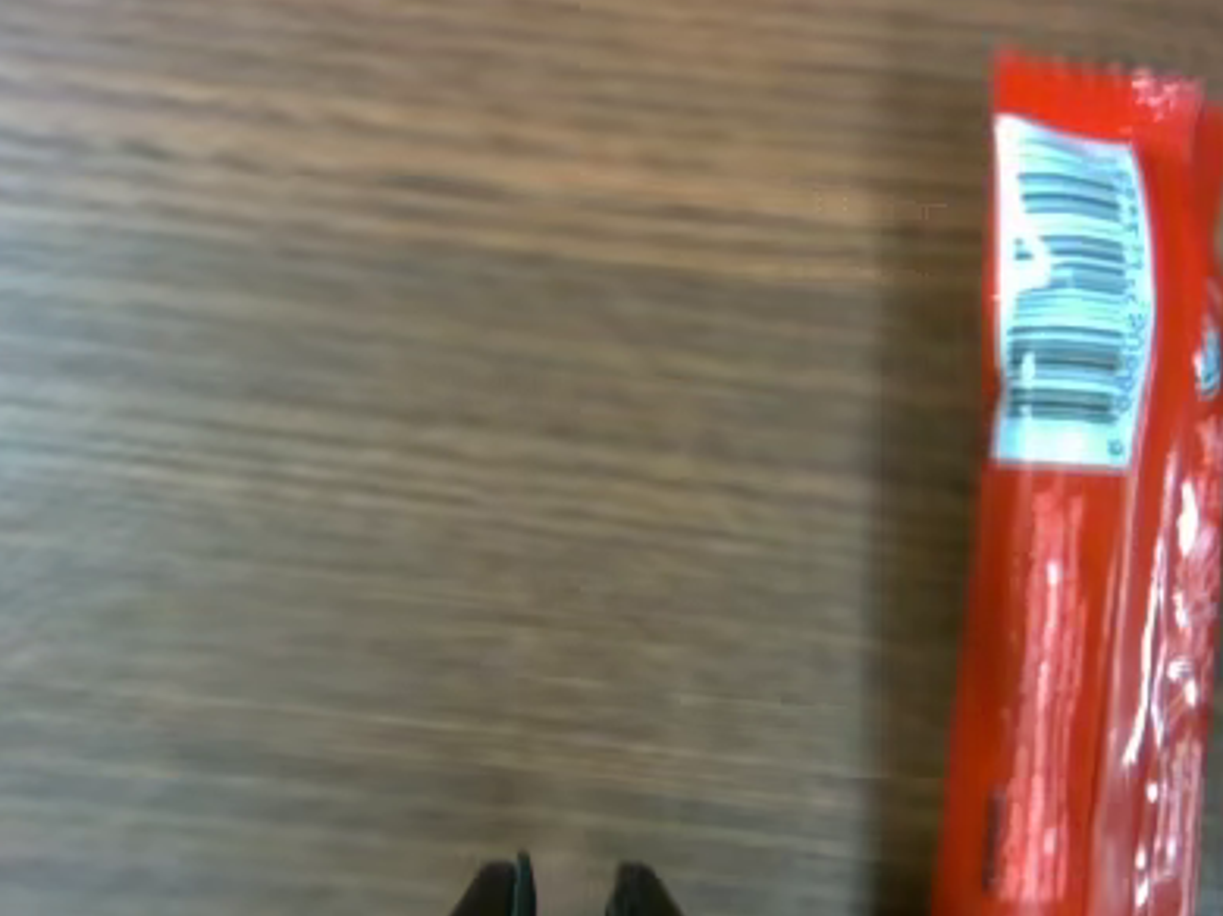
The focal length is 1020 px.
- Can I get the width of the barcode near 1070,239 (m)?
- 0.014 m wide.
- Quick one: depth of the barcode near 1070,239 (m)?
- About 0.095 m from the camera.
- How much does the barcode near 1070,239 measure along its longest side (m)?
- It's 0.031 m long.
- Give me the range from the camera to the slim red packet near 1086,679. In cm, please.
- Looks like 9.6 cm.
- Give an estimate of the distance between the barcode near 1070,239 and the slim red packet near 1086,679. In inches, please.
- 1.6 in
